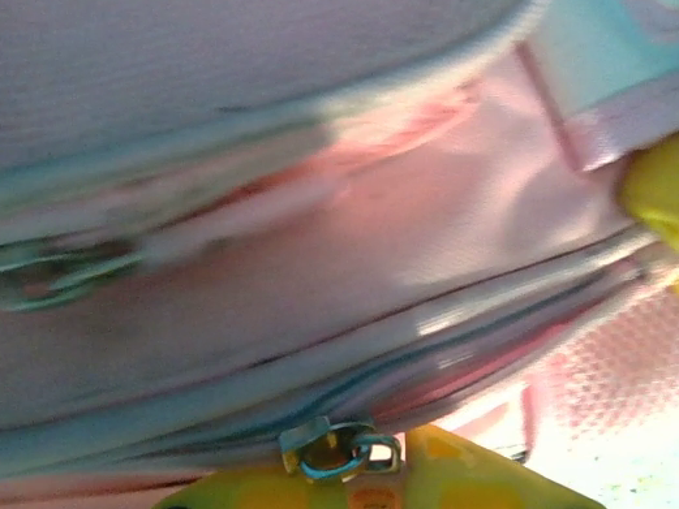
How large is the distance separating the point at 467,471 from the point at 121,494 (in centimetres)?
6.0

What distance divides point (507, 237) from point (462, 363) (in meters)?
0.027

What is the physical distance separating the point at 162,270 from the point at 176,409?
0.077 ft

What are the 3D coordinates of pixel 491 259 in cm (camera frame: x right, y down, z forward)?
(3.0, 0.1, 10.0)

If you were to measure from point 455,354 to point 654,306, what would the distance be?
0.057 m

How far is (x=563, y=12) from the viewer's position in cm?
10.2

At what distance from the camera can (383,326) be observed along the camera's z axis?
95mm

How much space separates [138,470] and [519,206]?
0.086 m

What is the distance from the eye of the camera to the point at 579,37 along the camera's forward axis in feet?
0.333

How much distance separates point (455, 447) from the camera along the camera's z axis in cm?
7.8

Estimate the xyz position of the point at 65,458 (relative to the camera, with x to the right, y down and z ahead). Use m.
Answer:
(-0.044, 0.033, 0.083)

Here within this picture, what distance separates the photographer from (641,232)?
107mm

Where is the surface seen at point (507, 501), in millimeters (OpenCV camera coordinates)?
(22, 32, 64)

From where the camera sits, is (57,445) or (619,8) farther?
(619,8)

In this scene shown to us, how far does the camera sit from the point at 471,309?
98 millimetres

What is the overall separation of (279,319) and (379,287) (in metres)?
0.019

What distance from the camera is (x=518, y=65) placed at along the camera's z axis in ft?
0.336

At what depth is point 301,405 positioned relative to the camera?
9.2 centimetres

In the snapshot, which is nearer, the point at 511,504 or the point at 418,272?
the point at 511,504

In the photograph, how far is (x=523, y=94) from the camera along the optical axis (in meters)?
0.103
